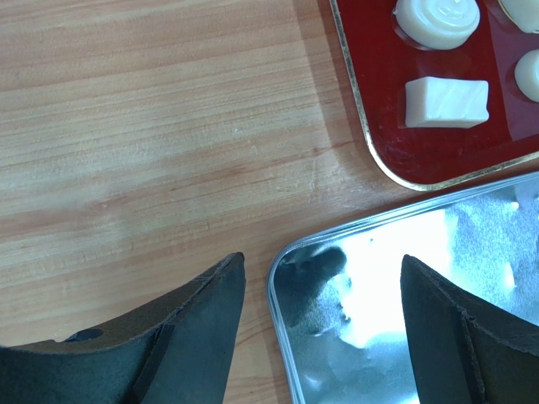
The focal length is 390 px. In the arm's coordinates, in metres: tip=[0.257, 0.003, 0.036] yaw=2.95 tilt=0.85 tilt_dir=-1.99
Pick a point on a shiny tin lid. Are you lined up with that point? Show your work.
Shiny tin lid: pixel (475, 250)
Going straight down, the gripper lands at: (307, 256)
Offset right in the picture ≈ 0.090 m
Offset up in the picture ≈ 0.000 m
Picture right, in the arm's axes = (cos(yaw), sin(yaw)) = (cos(2.95), sin(2.95)) = (-0.982, 0.190)
Picture up, in the arm's axes = (-sin(yaw), cos(yaw)) = (-0.190, -0.982)
Move = offset right × picture right + offset up × picture up = 0.090 × (-0.982, 0.190) + 0.000 × (-0.190, -0.982) = (-0.088, 0.017) m
New position = tip + move = (0.257, 0.003) + (-0.088, 0.017) = (0.169, 0.020) m
Length of the move = √((-0.088)² + 0.017²) = 0.090 m
Lined up (within 0.02 m)? 0.090 ≥ 0.02, so no
